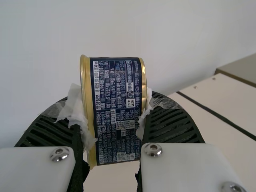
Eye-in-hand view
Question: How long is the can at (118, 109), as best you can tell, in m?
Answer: around 0.077 m

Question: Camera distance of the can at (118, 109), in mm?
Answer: About 108 mm.

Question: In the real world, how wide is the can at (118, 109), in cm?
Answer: Maybe 4.2 cm.

